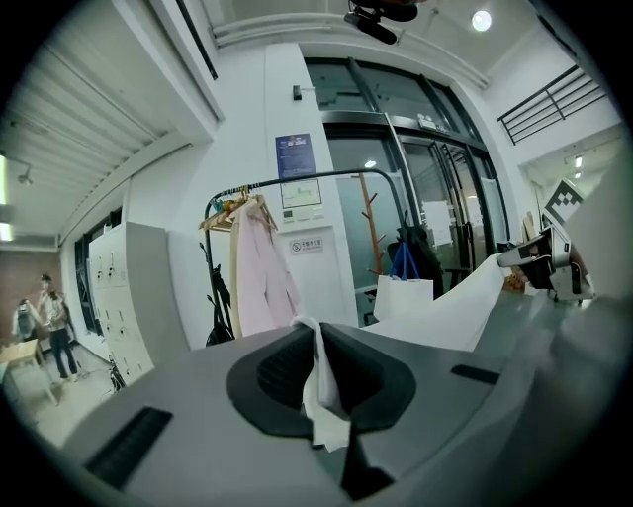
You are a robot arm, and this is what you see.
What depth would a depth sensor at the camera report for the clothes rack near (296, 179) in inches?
28.7 inches.

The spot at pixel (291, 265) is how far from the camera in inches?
It's about 44.6 inches away.

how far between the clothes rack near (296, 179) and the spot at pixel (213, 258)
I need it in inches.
Approximately 36.0 inches.

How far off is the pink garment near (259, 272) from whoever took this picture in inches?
Roughly 19.3 inches.

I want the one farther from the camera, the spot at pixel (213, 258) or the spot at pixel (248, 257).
The spot at pixel (213, 258) is further away.

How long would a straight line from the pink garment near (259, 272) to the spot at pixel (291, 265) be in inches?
It comes to 25.4 inches.

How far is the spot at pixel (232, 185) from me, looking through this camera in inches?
I'd estimate 42.9 inches.

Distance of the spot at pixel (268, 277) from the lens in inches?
Somewhere near 22.4 inches.

